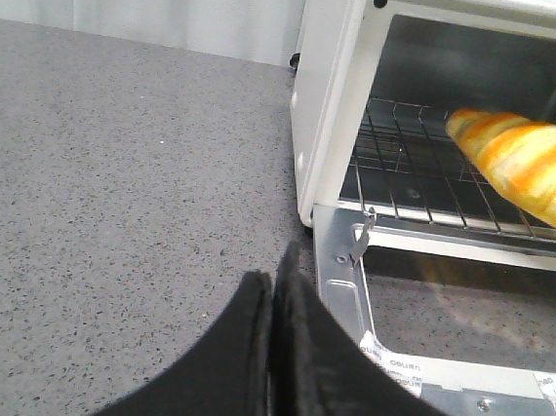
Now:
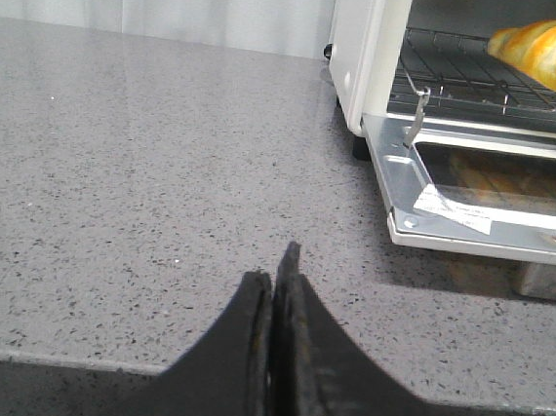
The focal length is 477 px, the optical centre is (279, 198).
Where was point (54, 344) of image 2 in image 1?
out of view
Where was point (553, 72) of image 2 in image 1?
[504, 184]
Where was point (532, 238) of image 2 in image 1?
[458, 407]
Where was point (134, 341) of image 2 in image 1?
out of view
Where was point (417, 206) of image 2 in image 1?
hidden
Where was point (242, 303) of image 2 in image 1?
on the gripper
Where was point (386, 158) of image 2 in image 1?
[329, 282]
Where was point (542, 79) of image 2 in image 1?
[494, 184]
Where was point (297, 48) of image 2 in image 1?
[264, 53]
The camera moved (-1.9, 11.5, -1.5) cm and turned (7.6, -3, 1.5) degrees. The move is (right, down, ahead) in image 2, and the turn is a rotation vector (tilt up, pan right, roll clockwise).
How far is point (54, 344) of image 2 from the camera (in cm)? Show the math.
In image 1: out of view, so can't triangulate
Estimated depth: about 18.8 cm
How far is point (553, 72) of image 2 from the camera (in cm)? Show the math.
In image 1: (504, 184)
Lens distortion: small
Corrected for the turn = (504, 184) rotated by (-7.6, 3, -1.5) degrees = (537, 242)
Shift in y = 242 - 72 = 170 px
Pixels from centre = 242 - 198 = 44 px
Depth = (focal length * move down - pixels from centre * move ahead) / shift = (477 * 11.5 - 44 * (-1.5)) / 170 = (5485.5 - (-66)) / 170 = 5551.5 / 170 = 32.7 cm
